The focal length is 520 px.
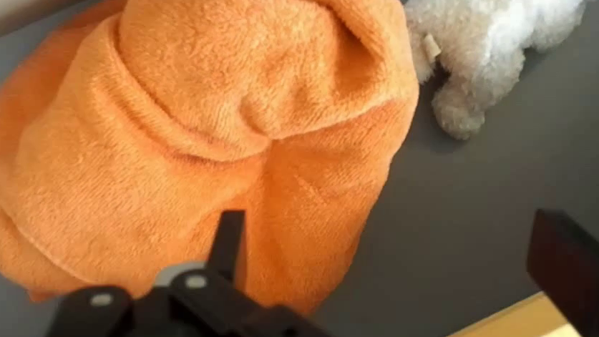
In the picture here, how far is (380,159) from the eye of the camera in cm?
27.0

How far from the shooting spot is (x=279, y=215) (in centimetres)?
28.4

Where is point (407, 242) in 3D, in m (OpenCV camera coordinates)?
(0.090, 0.063, 0.443)

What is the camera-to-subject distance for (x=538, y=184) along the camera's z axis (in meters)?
0.451

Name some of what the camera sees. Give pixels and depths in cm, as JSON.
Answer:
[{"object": "towel", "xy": [195, 126], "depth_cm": 24.0}]

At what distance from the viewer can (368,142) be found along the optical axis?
0.858 ft

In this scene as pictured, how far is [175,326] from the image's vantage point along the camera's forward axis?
4.37 inches

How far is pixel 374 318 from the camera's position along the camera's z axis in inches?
17.71

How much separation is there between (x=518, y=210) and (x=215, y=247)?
383mm

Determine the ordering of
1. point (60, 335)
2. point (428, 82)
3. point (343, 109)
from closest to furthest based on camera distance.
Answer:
point (60, 335), point (343, 109), point (428, 82)

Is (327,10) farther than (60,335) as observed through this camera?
Yes

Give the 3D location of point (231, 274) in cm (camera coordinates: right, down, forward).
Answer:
(-1.6, 2.5, 12.5)

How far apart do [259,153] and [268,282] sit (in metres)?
0.076

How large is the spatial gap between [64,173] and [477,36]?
25.9cm

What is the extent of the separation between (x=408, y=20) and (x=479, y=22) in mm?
45

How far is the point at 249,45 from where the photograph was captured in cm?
22.7

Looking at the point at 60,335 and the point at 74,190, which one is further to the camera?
the point at 74,190

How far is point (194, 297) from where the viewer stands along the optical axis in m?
0.109
